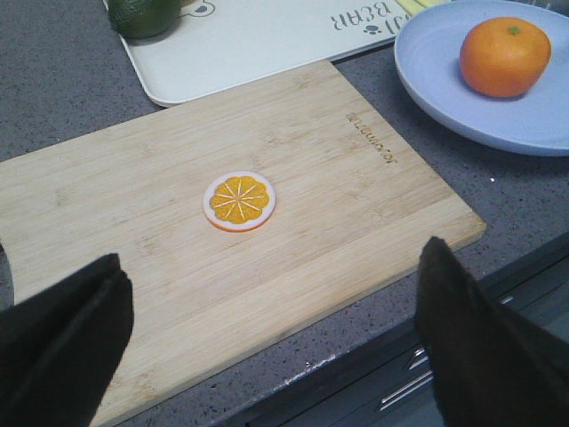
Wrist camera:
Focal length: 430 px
Using depth, how far is the spot at (118,67) from the spot at (313,366)?
(1) 14.6 inches (2) 27.6 inches (3) 4.1 inches (4) 7.7 inches
1
Using depth, how far is the spot at (149,180) from the spot at (95,91)?
(1) 0.8 inches (2) 1.6 inches (3) 6.1 inches (4) 3.1 inches
3
Using depth, how far is the spot at (254,358) from the spot at (338,254)?
(1) 10.7 inches (2) 3.6 inches (3) 2.1 inches (4) 6.2 inches
2
How much more remote from the camera is the spot at (118,67) than the spot at (511,366)?
(1) 15.7 inches (2) 8.5 inches
1
What distance is the spot at (313,366) from the camera at?
(1) 2.6 inches (2) 5.4 inches (3) 11.0 inches (4) 1.3 inches
3
How far does the camera sit from the spot at (338,254)?
(1) 12.4 inches (2) 20.5 inches
1
From the camera's viewpoint, is the spot at (149,180) closer in than the spot at (254,358)?
(1) No (2) Yes
1
Does the gap between the lens and the spot at (95,91) exceed 14 inches?
(1) Yes (2) No
1
